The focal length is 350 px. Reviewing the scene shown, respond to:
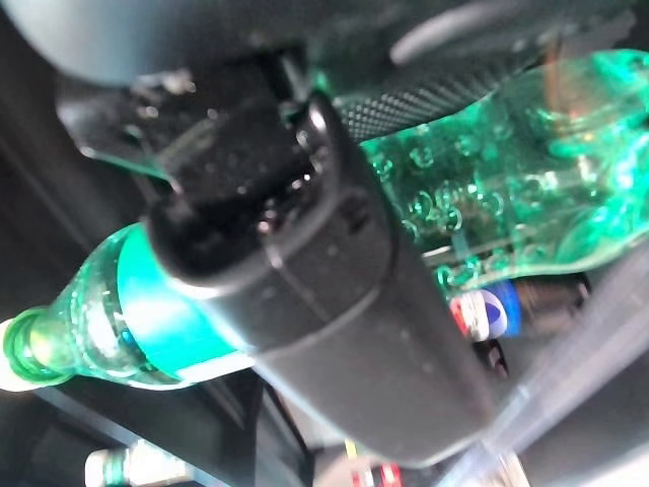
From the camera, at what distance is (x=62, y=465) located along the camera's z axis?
282mm

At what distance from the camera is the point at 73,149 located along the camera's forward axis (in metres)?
0.259

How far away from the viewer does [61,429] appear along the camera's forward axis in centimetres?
27.6

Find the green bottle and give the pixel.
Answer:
[507,213]

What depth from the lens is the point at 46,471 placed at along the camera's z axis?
0.875ft

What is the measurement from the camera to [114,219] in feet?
0.986
